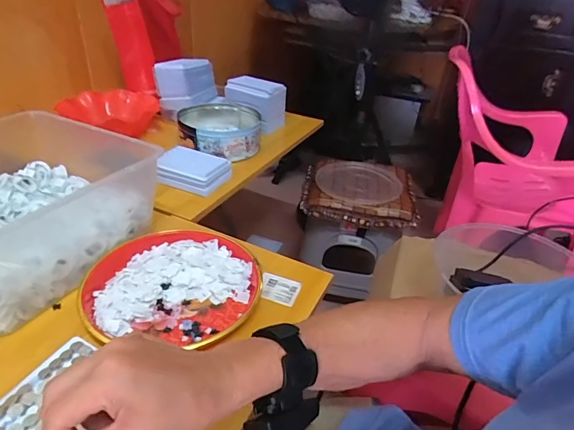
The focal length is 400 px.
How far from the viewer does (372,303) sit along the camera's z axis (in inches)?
16.25

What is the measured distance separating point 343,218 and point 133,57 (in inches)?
26.05

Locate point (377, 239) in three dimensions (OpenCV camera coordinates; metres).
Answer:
(0.239, 0.064, 1.057)

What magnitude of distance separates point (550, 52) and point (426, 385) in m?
1.323

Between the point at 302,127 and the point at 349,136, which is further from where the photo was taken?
the point at 349,136

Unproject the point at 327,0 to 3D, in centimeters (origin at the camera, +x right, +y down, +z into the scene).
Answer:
(12.1, -63.7, 118.9)

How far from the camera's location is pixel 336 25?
1334 mm

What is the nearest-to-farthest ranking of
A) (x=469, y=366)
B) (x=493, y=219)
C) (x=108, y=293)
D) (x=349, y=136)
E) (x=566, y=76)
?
(x=469, y=366) < (x=108, y=293) < (x=493, y=219) < (x=566, y=76) < (x=349, y=136)

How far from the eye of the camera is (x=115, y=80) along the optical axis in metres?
1.198

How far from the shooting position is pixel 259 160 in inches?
35.40

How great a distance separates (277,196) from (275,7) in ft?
2.358

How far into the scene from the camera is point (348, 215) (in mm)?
1028

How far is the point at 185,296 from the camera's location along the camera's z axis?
1.704 feet

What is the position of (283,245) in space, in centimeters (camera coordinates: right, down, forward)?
(-1.1, 11.2, 146.6)

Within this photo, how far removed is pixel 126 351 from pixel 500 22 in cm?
153.0

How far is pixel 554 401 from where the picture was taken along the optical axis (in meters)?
0.266

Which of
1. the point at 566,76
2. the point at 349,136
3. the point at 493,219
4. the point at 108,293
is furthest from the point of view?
the point at 349,136

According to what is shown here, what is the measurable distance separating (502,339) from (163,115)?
2.966 feet

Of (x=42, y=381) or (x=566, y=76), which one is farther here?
(x=566, y=76)

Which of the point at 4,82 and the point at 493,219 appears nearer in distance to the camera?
the point at 4,82

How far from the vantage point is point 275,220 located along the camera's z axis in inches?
67.34

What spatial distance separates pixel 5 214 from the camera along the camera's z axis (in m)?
0.574

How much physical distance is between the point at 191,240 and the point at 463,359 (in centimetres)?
39.5
